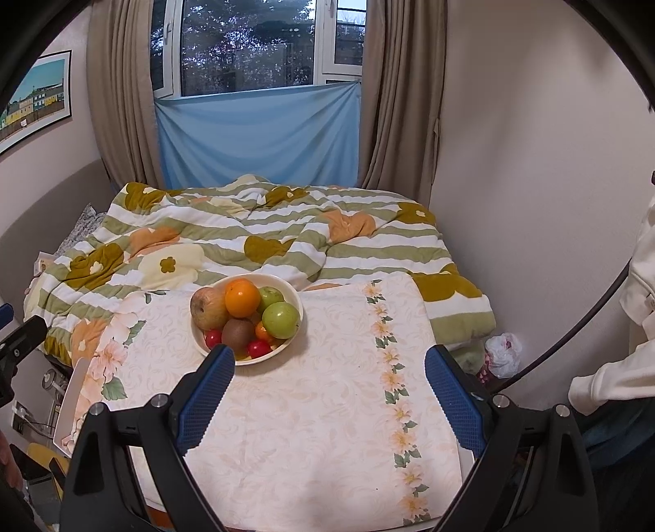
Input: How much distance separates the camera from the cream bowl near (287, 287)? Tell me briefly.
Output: Roughly 44.8cm from the viewpoint.
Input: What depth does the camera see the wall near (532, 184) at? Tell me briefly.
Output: Looks like 55.2cm.
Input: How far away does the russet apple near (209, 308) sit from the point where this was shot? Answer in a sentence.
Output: The camera is 35.7cm from the russet apple near (209, 308).
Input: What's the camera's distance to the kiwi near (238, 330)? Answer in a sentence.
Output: It's roughly 35.6cm from the lens.
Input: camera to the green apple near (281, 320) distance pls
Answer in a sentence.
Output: I'd estimate 34.7cm.
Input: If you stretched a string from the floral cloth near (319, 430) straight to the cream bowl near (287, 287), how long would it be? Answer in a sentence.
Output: They're about 25.1cm apart.
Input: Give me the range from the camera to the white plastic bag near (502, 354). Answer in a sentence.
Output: The white plastic bag near (502, 354) sits about 64.9cm away.
